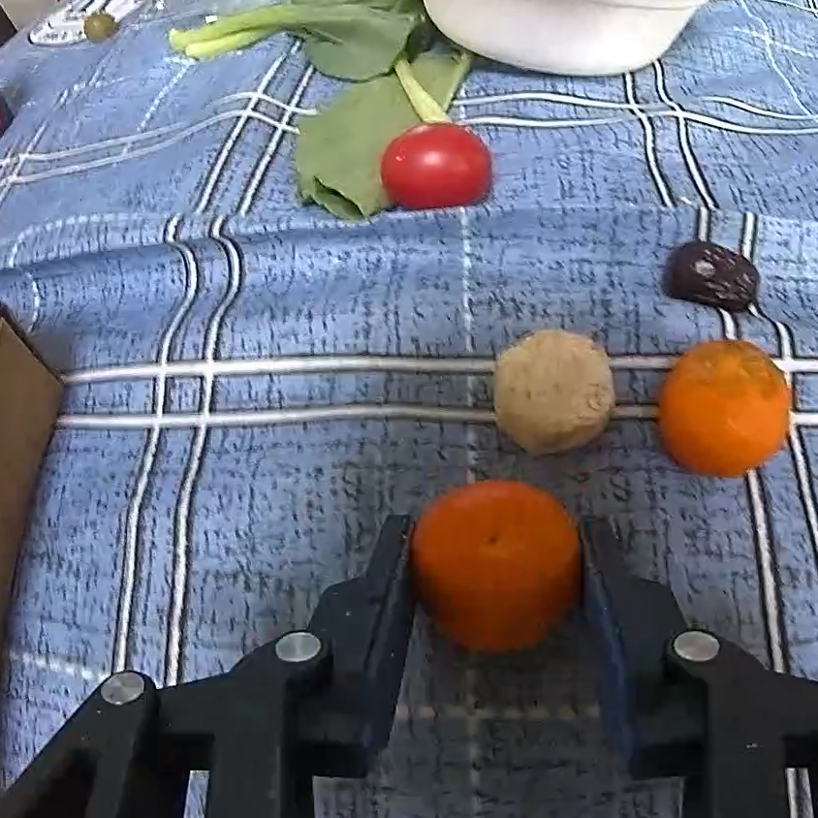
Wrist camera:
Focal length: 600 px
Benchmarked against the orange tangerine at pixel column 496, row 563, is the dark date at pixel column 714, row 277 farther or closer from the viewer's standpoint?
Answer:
farther
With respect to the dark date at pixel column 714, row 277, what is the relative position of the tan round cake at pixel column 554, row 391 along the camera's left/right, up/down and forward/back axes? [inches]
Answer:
left: 1.8, down: 1.2 and back: 0.9
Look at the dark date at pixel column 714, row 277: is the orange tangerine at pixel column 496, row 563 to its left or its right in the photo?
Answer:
left
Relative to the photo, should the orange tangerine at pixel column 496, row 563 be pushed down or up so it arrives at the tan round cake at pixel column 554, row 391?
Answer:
up
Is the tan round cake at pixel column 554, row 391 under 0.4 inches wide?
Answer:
no
